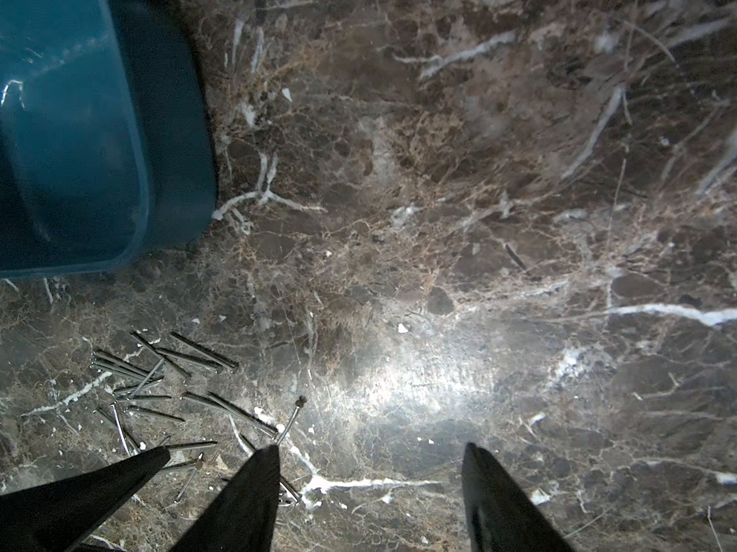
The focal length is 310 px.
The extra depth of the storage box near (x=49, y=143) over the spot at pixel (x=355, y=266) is 6.1 cm.
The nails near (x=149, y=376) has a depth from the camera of 28.9 cm.
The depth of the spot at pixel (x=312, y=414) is 24.2 cm.
